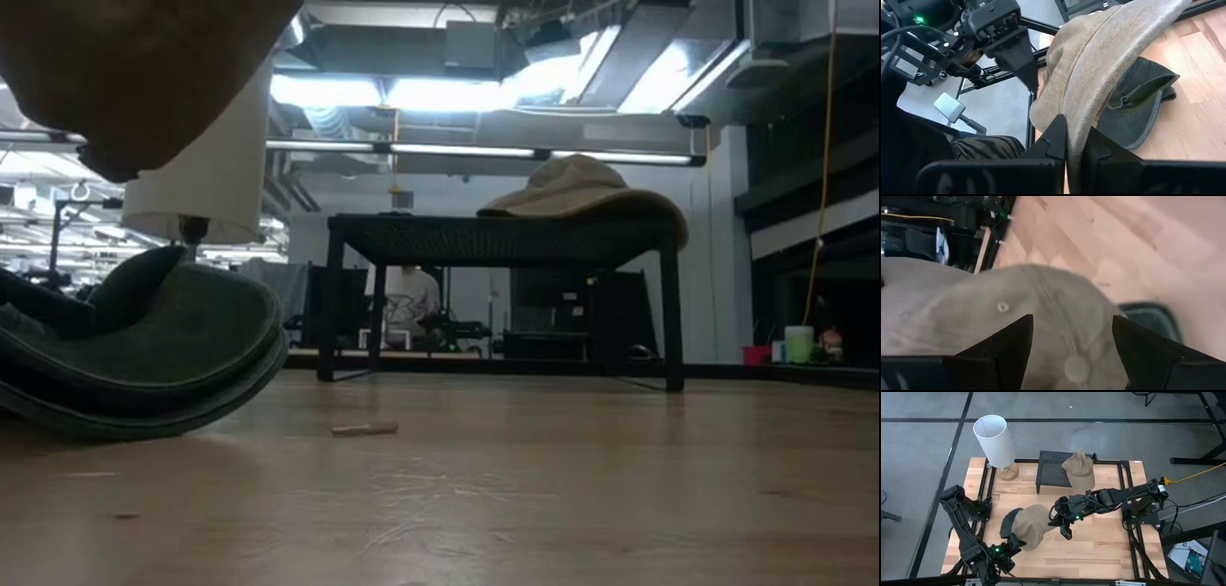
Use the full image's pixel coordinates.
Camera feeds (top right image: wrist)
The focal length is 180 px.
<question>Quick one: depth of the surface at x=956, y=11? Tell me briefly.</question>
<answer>The surface at x=956, y=11 sits 25.8 cm from the camera.</answer>
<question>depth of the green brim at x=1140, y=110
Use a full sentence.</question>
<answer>The photo places the green brim at x=1140, y=110 at a depth of 36.6 cm.</answer>
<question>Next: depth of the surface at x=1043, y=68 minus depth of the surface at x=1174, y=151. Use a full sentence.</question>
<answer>From the camera, the surface at x=1043, y=68 is more distant than the surface at x=1174, y=151 by 29.4 cm.</answer>
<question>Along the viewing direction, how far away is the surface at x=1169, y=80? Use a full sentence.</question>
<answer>Looking through the camera, the surface at x=1169, y=80 is about 33.4 cm away.</answer>
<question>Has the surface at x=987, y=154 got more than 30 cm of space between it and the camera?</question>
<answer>Yes.</answer>
